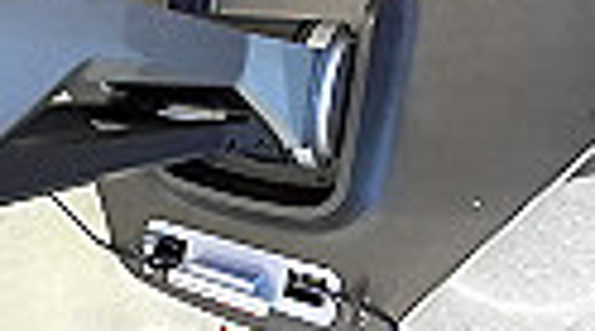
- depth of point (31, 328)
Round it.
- 111 centimetres
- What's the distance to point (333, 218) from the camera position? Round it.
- 39 centimetres
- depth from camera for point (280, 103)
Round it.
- 29 centimetres
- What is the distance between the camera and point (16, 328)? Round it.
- 113 centimetres
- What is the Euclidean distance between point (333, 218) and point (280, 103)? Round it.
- 14 centimetres
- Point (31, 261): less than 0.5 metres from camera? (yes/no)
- no
